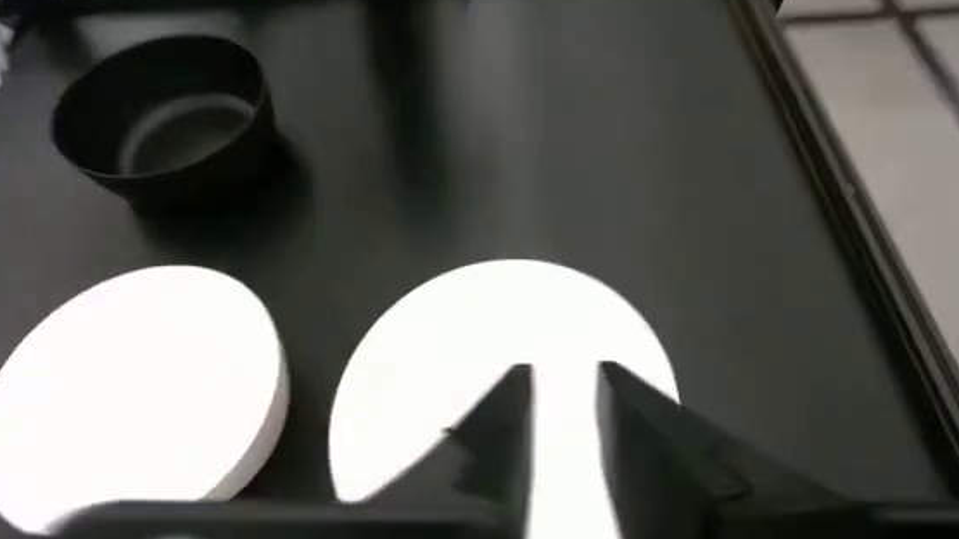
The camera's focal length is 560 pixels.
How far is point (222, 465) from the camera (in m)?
0.293
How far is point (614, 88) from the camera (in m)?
0.501
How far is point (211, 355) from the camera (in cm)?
35.9
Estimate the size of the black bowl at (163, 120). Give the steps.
Actual span ≈ 15.9 cm
Edges: (58, 147), (272, 104)
Span in the image = √((272 - 58)² + (147 - 104)²) = 218 px
